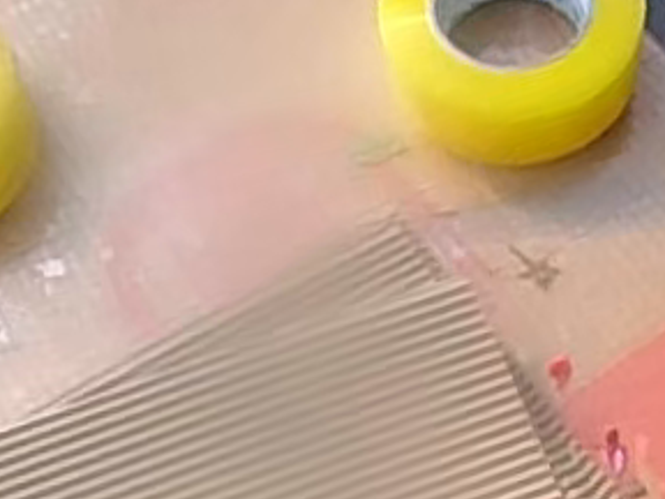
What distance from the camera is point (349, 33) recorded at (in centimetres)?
74.5

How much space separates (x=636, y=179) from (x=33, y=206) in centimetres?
30.8

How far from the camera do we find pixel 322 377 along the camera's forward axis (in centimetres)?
62.4

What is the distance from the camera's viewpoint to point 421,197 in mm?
696

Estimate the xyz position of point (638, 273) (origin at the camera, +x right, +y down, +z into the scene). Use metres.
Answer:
(0.148, 0.011, 0.657)

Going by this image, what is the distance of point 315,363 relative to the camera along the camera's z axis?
62.6cm

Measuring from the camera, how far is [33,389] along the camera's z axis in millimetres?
677

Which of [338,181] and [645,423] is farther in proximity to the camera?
[338,181]

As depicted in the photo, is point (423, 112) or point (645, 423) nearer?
point (645, 423)

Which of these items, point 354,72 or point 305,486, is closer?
point 305,486

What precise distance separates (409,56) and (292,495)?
22.6cm

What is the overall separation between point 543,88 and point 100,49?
0.25 m

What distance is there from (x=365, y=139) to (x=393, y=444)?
0.586 feet

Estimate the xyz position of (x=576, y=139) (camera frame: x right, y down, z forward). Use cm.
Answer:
(12.2, -5.5, 68.9)

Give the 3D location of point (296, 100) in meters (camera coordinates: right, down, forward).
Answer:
(-0.018, -0.078, 0.735)

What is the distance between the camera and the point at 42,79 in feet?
2.50

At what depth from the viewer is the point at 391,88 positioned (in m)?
0.72

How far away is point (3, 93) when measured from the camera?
720 millimetres

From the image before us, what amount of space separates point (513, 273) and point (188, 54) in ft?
0.73

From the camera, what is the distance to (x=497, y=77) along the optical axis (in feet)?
2.24

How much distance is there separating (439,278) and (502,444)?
0.264 ft
